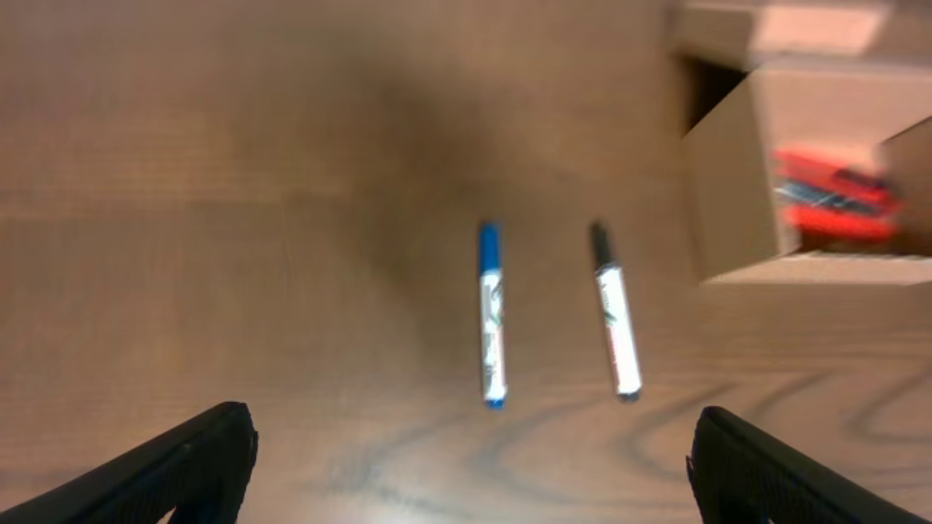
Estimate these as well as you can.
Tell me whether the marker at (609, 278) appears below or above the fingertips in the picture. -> above
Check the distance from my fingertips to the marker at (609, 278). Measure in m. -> approximately 0.305 meters
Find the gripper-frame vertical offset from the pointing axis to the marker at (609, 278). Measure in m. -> 0.105 meters down
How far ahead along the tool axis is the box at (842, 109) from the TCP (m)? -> approximately 0.315 meters
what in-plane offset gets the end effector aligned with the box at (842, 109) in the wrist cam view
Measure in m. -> 0.294 meters right; 0.018 meters up
